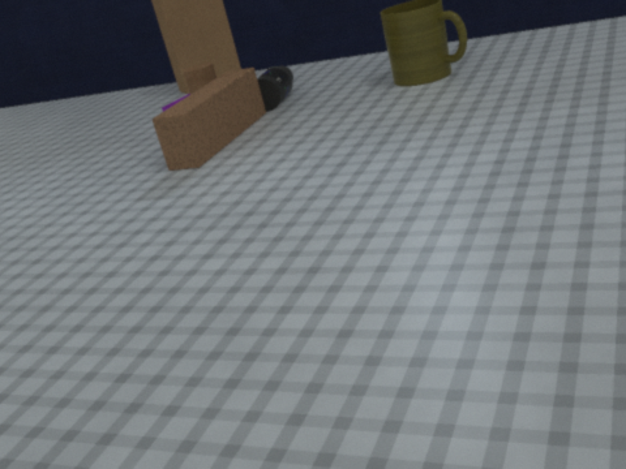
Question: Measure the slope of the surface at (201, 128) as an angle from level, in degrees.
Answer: 90

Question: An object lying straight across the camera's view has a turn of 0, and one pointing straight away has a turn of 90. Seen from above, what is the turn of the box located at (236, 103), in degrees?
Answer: 69

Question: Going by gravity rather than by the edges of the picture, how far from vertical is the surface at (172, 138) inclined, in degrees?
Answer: 0

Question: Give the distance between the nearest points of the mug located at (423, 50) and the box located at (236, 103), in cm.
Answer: 16.7

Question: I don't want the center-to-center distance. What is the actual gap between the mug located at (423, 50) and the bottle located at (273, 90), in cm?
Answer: 13.8

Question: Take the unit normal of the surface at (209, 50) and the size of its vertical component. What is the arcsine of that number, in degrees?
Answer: 0

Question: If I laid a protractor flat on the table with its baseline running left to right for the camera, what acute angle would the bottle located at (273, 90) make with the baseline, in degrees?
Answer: 77

